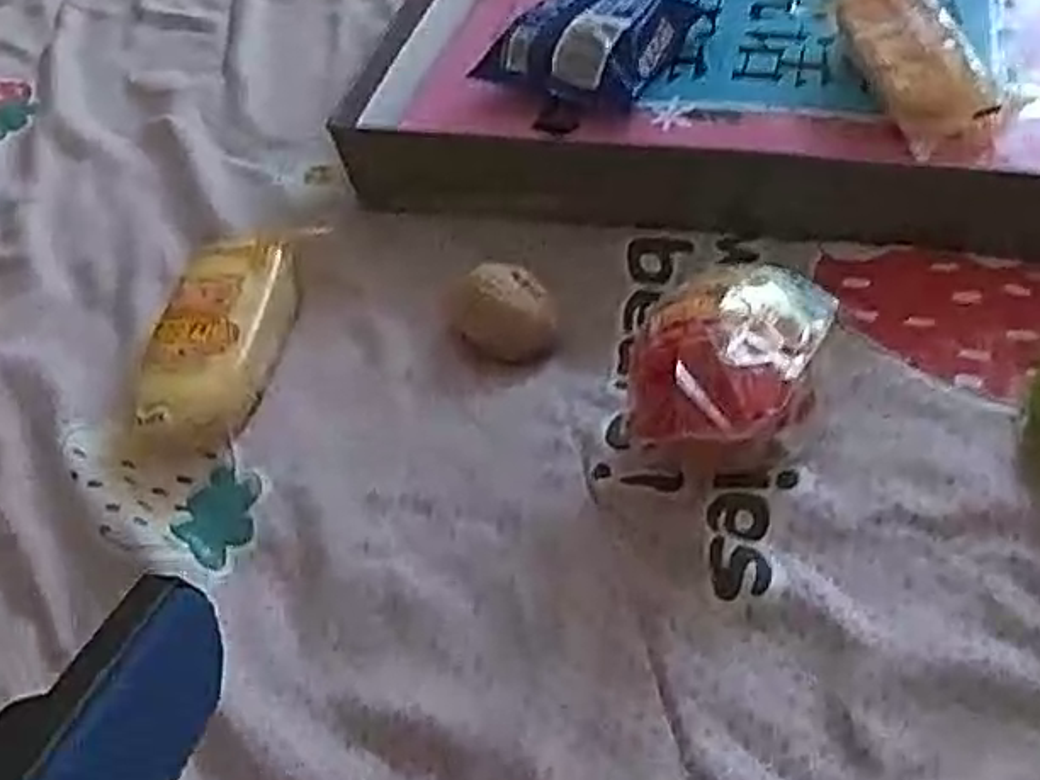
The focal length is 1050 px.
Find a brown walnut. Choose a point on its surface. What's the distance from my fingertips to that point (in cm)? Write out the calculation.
Where the fingertips would meet: pixel (668, 568), depth ≈ 12.9 cm
Brown walnut: pixel (503, 310), depth ≈ 32.0 cm
Forward = object depth - fingertip depth = 32.0 - 12.9 = 19.1 cm
Right of the fingertips ≈ -4.9 cm
Down from the fingertips ≈ -2.8 cm
Straight-line distance = sqrt(forward^2 + right^2 + down^2) = sqrt(19.1^2 + (-4.9)^2 + (-2.8)^2) = 19.9 cm
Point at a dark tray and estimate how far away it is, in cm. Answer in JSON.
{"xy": [757, 208], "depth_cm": 34.9}
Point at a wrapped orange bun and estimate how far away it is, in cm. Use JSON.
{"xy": [918, 62], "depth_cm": 36.1}
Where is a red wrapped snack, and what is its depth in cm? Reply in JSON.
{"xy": [724, 369], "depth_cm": 24.8}
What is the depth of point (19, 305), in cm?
35.1
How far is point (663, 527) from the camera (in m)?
0.271
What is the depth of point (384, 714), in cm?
23.6
